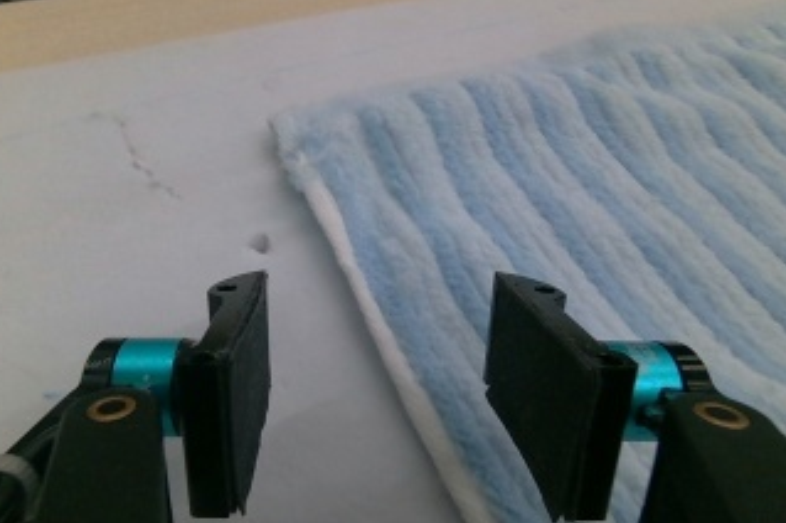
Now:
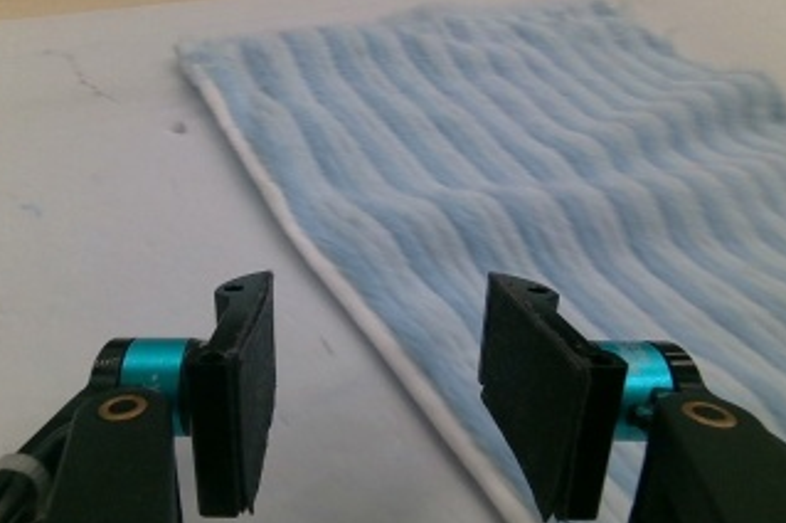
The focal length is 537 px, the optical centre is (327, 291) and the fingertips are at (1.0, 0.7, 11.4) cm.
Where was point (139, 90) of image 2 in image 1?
[210, 177]
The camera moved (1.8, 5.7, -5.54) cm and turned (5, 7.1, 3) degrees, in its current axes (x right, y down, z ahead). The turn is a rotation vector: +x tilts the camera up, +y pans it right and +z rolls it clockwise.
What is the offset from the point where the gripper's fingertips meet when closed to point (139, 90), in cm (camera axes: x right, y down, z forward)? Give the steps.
In image 1: (210, 177)
Lens distortion: small
Without the rotation = (210, 177) rotated by (-5, -7.1, -3) degrees = (135, 230)
Parallax in y = 230 - 90 = 140 px
Pixels from centre = 230 - 291 = -61 px
Depth = (focal length * move down - pixels from centre * move ahead) / parallax = (537 * 5.7 - (-61) * (-5.54)) / 140 = (3060.9 - 337.94) / 140 = 2722.96 / 140 = 19.4 cm
Right of the camera = (x - centre x) * depth / focal length = (139 - 327) * 19.4 / 537 = -6.8 cm
Down from the camera = (y - centre y) * depth / focal length = (90 - 291) * 19.4 / 537 = -7.3 cm
Offset = (right, down, depth) - fingertips = (-6.8, -7.3, 19.4) - (1.0, 0.7, 11.4) = (-7.8, -8.0, 8.0) cm
Would the fingertips close on that exact spot? no
